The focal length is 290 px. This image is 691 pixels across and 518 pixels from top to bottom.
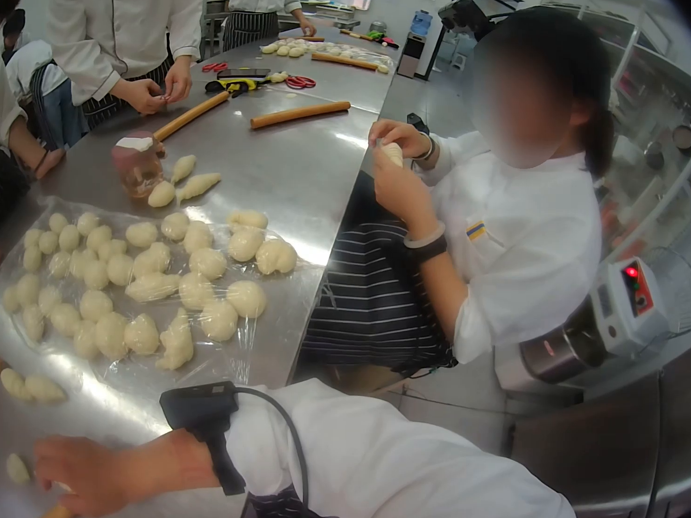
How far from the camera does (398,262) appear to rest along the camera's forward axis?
17.60 inches

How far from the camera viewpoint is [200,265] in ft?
1.12

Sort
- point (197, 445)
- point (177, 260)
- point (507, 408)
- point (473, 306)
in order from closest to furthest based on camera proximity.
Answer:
1. point (197, 445)
2. point (177, 260)
3. point (473, 306)
4. point (507, 408)

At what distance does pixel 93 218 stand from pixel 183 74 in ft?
1.58

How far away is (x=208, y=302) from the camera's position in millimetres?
317

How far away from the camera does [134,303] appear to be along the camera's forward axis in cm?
29.5

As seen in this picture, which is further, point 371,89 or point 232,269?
point 371,89

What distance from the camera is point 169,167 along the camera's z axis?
0.49 m

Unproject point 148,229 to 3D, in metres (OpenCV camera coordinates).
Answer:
(-0.294, -0.047, 0.353)

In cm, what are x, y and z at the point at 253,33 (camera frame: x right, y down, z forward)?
(-47.9, -125.7, 114.8)

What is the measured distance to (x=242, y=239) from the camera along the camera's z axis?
373 millimetres

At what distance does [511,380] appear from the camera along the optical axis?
1.02m

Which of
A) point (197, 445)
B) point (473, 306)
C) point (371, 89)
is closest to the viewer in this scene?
point (197, 445)

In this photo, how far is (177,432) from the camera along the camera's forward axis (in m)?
0.19

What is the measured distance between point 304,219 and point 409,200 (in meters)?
0.17

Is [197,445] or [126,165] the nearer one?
[197,445]

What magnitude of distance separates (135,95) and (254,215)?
1.730ft

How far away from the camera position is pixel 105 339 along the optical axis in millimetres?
243

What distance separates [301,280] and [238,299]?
0.10 meters

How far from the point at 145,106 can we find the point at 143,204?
0.35m

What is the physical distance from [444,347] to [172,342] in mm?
520

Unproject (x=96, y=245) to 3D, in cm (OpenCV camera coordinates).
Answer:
(-38.2, -2.6, 31.6)
